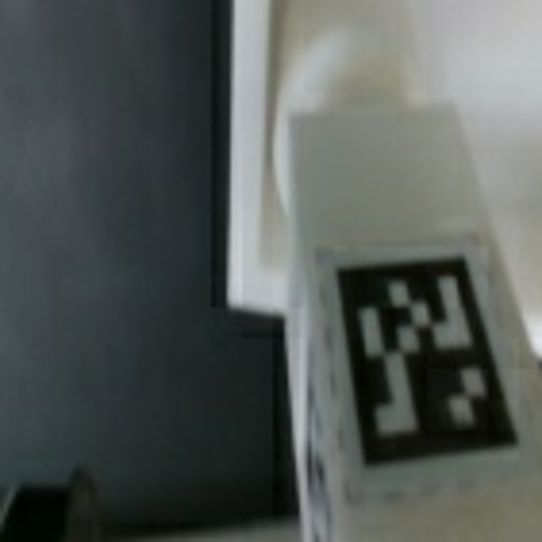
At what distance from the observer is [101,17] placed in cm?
14.8

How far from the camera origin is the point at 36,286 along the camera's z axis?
0.178 m

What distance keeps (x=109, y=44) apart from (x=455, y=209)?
9.2 centimetres

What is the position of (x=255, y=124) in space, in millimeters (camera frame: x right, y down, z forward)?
(-3, -16, 121)

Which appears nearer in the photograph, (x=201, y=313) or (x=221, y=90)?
(x=221, y=90)

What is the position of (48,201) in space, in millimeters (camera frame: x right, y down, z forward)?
(-60, -11, 168)

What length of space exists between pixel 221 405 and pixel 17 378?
0.061 metres

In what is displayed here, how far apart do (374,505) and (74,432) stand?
0.140m

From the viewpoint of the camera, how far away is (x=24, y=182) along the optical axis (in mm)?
166

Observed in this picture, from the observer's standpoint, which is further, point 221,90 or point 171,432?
point 171,432

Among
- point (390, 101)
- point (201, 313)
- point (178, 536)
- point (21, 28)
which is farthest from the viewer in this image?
point (178, 536)

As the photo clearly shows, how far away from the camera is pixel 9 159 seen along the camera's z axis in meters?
0.164

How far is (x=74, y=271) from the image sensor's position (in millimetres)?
175

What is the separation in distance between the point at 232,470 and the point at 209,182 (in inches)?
2.40

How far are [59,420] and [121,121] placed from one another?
0.066 metres

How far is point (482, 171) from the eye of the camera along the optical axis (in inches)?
5.99

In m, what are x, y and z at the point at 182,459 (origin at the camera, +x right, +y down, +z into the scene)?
(-0.028, 0.034, 0.197)

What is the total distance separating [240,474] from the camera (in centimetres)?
19.9

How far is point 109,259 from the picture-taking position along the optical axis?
0.173m

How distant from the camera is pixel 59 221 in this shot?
16.9 cm

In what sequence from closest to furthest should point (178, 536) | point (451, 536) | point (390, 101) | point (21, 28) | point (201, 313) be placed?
point (451, 536) < point (390, 101) < point (21, 28) < point (201, 313) < point (178, 536)

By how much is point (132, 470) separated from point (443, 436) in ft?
0.456

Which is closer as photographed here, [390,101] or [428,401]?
[428,401]
